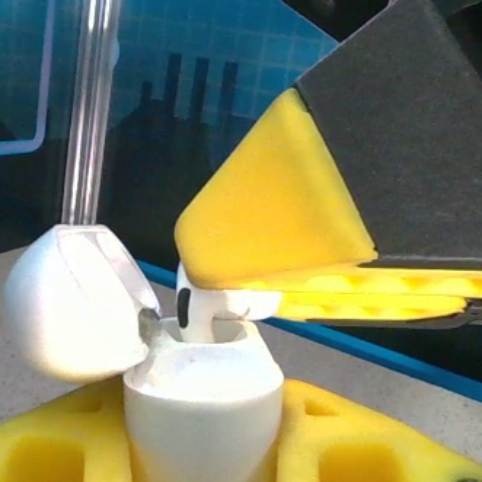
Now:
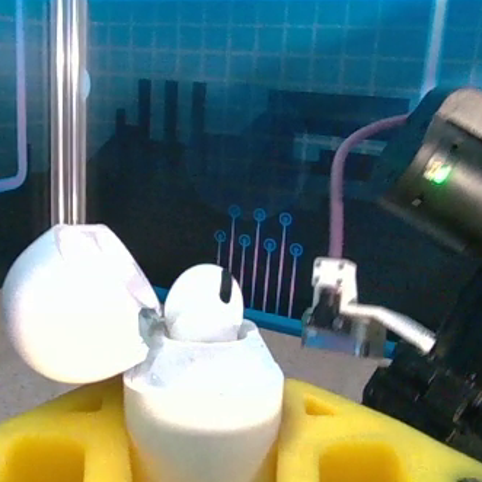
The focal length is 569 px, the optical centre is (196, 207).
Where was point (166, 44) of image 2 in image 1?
[202, 19]
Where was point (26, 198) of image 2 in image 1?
[41, 163]
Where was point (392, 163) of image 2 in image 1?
moved
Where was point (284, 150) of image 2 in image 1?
hidden
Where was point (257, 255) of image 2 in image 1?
hidden
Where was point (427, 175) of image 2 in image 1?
hidden
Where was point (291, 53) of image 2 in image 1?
[332, 41]
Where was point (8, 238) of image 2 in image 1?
[17, 201]
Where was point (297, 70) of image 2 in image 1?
hidden
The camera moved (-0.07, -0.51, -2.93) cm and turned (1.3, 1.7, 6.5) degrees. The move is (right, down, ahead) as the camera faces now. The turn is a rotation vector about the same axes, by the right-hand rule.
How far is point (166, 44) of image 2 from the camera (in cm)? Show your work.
Same point in image 1: (202, 19)
Lens distortion: small
Without the rotation = (202, 19) rotated by (-1.3, -1.7, -6.5) degrees = (165, 35)
Disparity in y = 35 - 44 = -9 px, too small to triangulate
Estimated depth: about 78.2 cm
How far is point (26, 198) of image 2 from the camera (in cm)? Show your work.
Same point in image 1: (41, 163)
Lens distortion: small
Without the rotation = (41, 163) rotated by (-1.3, -1.7, -6.5) degrees = (20, 195)
Disparity in x = 20 - 26 = -6 px, too small to triangulate
Estimated depth: about 83.4 cm
